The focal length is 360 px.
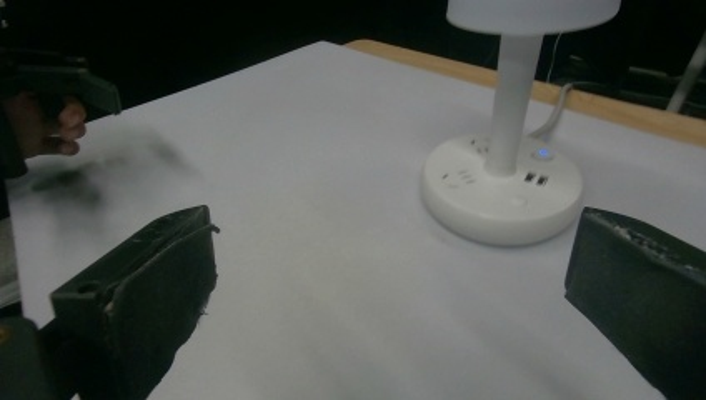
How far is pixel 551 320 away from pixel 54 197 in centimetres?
44.8

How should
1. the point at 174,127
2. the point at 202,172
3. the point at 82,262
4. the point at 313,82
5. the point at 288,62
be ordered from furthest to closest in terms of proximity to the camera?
the point at 288,62
the point at 313,82
the point at 174,127
the point at 202,172
the point at 82,262

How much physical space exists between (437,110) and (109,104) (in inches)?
13.09

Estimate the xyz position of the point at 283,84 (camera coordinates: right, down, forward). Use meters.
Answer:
(-0.101, -0.170, 0.533)

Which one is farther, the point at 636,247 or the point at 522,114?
the point at 522,114

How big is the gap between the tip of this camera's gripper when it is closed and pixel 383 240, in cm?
16.5

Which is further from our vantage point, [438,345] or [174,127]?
[174,127]

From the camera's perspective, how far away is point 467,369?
195 mm

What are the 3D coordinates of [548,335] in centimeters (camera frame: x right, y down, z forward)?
(11.2, 7.8, 20.5)

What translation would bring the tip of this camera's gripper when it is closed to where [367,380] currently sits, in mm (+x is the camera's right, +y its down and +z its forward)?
(-1, 92, 84)

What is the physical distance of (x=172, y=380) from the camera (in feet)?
0.677

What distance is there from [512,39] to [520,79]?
26mm

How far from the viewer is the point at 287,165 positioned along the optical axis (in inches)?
14.37

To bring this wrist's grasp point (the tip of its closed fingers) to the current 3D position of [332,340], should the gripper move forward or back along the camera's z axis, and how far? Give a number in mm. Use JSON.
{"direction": "forward", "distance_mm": 104}

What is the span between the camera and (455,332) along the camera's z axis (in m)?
0.212

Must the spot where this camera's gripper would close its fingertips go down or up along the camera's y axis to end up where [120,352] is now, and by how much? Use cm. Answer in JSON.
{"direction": "down", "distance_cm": 1.8}

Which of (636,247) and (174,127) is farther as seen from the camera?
(174,127)

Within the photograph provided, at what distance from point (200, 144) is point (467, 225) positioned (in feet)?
1.027

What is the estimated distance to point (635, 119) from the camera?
0.411m

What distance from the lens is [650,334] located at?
0.067m

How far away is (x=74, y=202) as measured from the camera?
35.0 cm

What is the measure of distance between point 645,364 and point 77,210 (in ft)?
1.370

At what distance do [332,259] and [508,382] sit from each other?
13.4cm

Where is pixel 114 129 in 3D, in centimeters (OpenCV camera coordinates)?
(-30.9, -9.1, 46.6)

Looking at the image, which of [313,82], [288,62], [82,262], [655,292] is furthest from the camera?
[288,62]

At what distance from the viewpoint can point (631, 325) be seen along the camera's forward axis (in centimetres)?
7.0

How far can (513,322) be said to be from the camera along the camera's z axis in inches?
8.40
